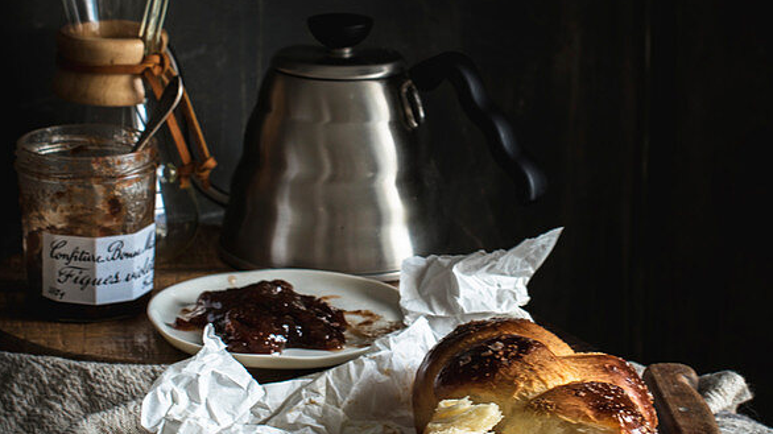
[request] How far away does the glass chemex coffee maker sit from the point where this was shot? Use m. Number only.
[reply] 1.32
[request] How far away does the white ceramic plate sit from the point where this was shot? Use m. Number only.
[reply] 1.31
[request] How far away does the stainless steel kettle sit from the point where this was shot? Use m. Number only.
[reply] 1.34
[request] How far away does point (490, 421) sit from the point where this was shot? Use m. Number only.
[reply] 1.01
[request] How far away does point (0, 381) sit from the point where this was shot? Use m. Number only.
[reply] 1.13
[request] How far away does point (648, 323) sit from the point where this was shot? Use m. Number only.
[reply] 1.73
[request] Is point (583, 226) in excess of 1.1 m from the lens? Answer yes or no.
[reply] Yes.
